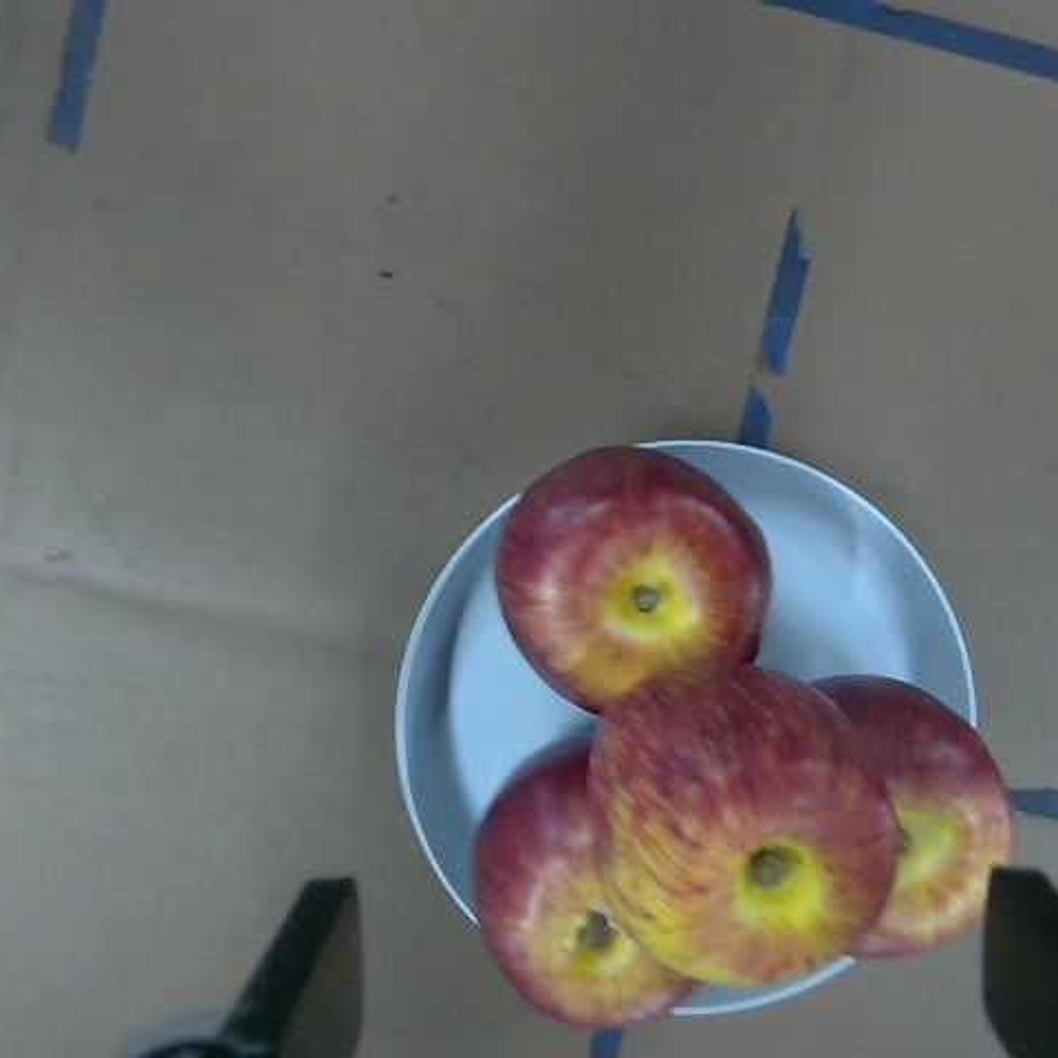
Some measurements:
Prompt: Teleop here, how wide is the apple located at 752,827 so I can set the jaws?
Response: roughly 7.3 centimetres

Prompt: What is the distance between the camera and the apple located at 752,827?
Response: 22.8 centimetres, roughly.

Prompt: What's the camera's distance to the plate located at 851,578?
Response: Its depth is about 34.0 centimetres.

